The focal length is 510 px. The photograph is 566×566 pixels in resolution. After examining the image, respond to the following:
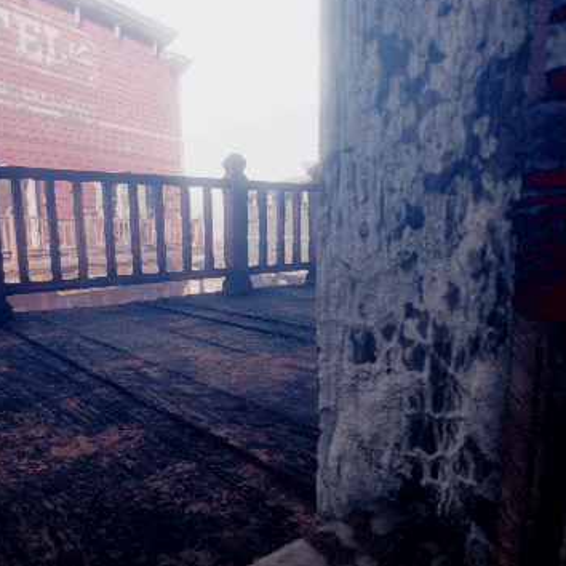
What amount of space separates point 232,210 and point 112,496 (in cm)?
331

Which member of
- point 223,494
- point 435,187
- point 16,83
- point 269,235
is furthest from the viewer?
point 269,235

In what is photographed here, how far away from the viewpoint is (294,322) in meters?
2.93

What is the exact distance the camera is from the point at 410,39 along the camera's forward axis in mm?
545

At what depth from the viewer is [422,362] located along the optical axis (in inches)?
21.8

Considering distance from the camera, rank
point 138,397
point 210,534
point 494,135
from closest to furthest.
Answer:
point 494,135 → point 210,534 → point 138,397

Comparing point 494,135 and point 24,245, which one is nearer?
point 494,135

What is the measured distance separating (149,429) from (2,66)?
52.5 ft

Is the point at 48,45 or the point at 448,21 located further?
the point at 48,45

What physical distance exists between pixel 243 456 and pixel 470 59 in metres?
0.97

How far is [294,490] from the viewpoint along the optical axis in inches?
41.1

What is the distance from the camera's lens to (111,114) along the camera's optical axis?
1762cm

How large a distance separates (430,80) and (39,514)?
0.96 m

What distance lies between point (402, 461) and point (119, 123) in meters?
19.2

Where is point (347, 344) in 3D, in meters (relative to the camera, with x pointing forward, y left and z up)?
(0.63, -0.08, -0.08)

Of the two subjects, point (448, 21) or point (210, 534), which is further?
point (210, 534)

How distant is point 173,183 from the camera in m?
3.78

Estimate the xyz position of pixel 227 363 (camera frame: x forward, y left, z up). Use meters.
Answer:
(2.02, 0.22, -0.33)

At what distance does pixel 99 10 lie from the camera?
16.9 m

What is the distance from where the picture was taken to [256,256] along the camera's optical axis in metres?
25.5

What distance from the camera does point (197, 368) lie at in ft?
6.32

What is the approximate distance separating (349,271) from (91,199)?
17735mm

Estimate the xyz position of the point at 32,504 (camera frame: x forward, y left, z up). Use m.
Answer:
(0.95, 0.50, -0.44)
